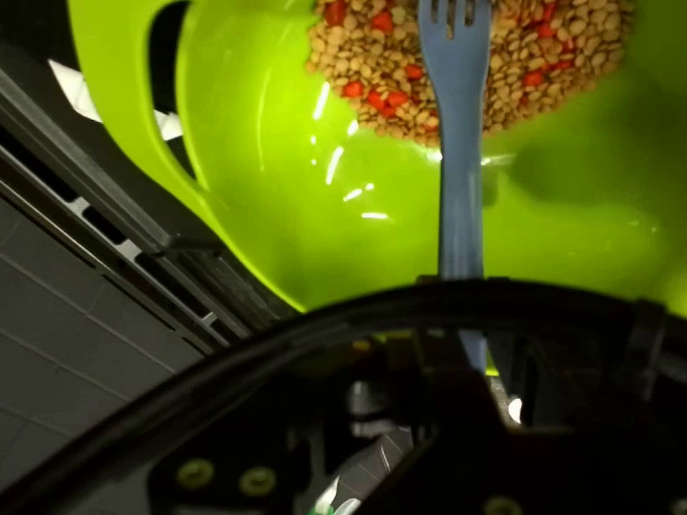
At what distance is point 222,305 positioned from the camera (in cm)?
52.6

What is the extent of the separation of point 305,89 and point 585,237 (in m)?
0.140

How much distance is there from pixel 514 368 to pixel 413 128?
5.42 inches

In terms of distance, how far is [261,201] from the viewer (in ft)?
0.730

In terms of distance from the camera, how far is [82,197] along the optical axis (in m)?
0.398

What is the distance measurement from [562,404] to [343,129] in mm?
173

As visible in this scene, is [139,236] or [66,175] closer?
[66,175]

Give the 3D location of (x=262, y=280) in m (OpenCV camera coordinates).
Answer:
(-0.033, 0.009, 0.219)

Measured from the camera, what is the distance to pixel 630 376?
0.323ft

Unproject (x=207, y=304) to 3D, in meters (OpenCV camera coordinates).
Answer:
(-0.131, 0.045, 0.517)

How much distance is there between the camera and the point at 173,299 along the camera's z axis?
20.97 inches

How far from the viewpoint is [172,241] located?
1.429ft

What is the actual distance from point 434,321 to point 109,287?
0.462m

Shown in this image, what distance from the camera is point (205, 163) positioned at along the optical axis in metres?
0.196

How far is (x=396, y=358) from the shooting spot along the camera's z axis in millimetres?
123

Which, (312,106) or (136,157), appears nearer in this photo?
(136,157)

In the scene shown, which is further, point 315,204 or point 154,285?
point 154,285

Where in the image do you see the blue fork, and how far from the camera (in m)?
(463,144), 0.157 m
